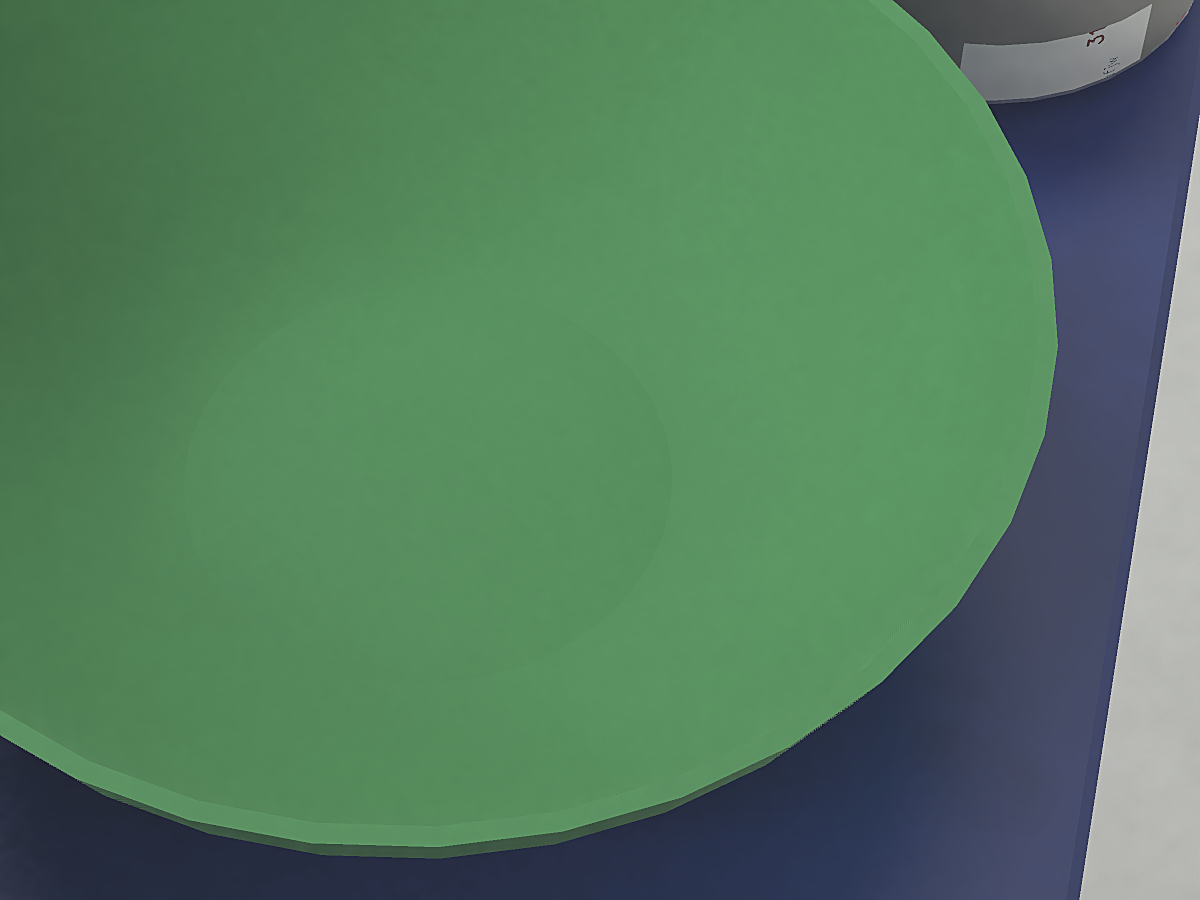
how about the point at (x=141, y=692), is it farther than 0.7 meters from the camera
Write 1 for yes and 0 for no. 0
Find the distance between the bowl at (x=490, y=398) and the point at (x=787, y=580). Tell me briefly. Looks like 0.06 meters.
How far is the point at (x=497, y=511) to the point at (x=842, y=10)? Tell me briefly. Roughly 0.10 meters.
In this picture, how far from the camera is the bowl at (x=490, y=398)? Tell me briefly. 0.50 meters, roughly.
